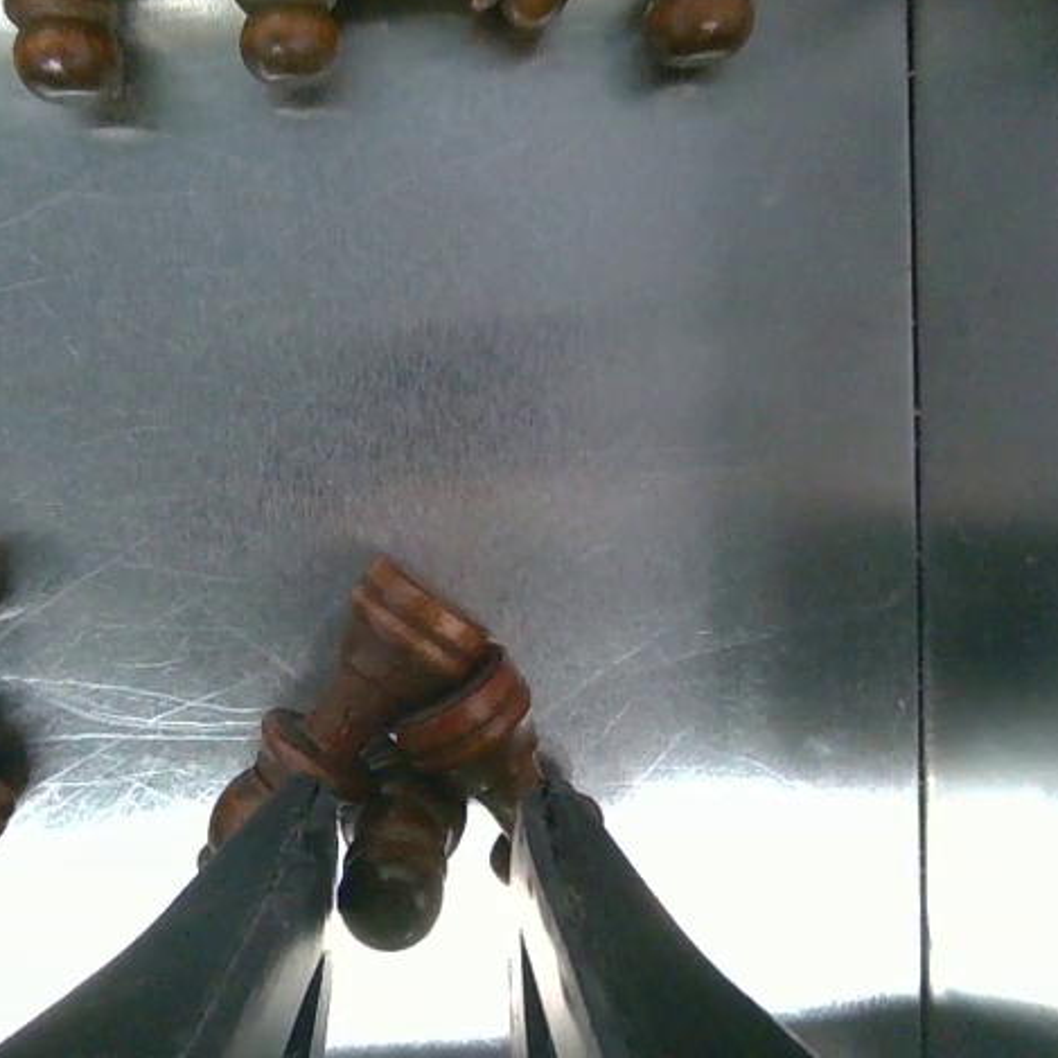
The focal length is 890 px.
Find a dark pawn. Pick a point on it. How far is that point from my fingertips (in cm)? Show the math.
Where the fingertips would meet: at (436, 813), depth ≈ 9.6 cm
Dark pawn: at (66, 19), depth ≈ 9.3 cm
Forward = object depth - fingertip depth = 9.3 - 9.6 = -0.3 cm
Right of the fingertips ≈ -3.9 cm
Down from the fingertips ≈ -8.5 cm
Straight-line distance = sqrt(forward^2 + right^2 + down^2) = sqrt((-0.3)^2 + (-3.9)^2 + (-8.5)^2) = 9.4 cm
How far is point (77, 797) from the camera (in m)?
0.115
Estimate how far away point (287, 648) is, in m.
0.112
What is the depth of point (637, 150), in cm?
10.4
